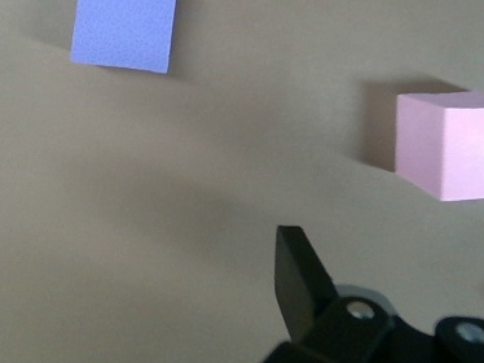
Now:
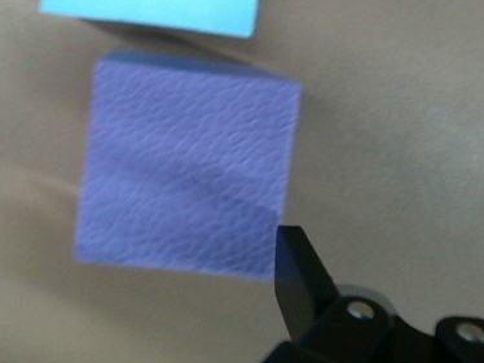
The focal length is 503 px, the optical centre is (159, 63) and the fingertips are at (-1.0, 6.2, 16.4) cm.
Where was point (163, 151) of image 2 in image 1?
[113, 8]
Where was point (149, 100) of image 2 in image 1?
out of view
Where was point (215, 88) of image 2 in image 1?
out of view
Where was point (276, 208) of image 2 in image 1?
[168, 36]
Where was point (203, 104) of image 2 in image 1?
out of view
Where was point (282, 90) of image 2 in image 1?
out of view
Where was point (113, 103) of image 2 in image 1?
out of view
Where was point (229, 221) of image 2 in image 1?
[145, 42]
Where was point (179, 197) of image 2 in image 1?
[121, 31]
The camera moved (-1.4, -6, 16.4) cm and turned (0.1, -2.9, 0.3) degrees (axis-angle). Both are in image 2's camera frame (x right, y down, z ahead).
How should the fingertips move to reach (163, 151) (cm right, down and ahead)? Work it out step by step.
In image 1: (113, 8)
Lens distortion: small
With the camera's turn undone = (113, 8) rotated by (-0.1, 2.9, -0.3) degrees = (138, 9)
Disparity in y = 9 - 151 = -142 px
Pixels from centre = 9 - 63 = -54 px
Depth = (focal length · move down - pixels from centre · move ahead) / disparity = (503 · (-6) - (-54) · 16.4) / (-142) = (-3018 - (-885.6)) / (-142) = -2132.4 / (-142) = 15.0 cm
Right of the camera = (x - centre x) · depth / focal length = (163 - 159) · 15.0 / 503 = 0.1 cm
Down from the camera = (y - centre y) · depth / focal length = (151 - 63) · 15.0 / 503 = 2.6 cm
From the fingertips = (right, down, depth) - fingertips = (0.1, 2.6, 15.0) - (-1.0, 6.2, 16.4) = (1.1, -3.6, -1.4) cm
Would the fingertips close on that exact spot? no
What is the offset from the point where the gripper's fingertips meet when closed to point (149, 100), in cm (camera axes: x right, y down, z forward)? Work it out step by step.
In image 1: out of view, so can't triangulate
Depth by eye ≈ 14.8 cm
Right of the camera = (x - centre x) · depth / focal length = (149 - 159) · 14.8 / 503 = -0.3 cm
Down from the camera = (y - centre y) · depth / focal length = (100 - 63) · 14.8 / 503 = 1.1 cm
From the fingertips = (right, down, depth) - fingertips = (-0.3, 1.1, 14.8) - (-1.0, 6.2, 16.4) = (0.7, -5.1, -1.6) cm
Would the fingertips close on that exact spot? no
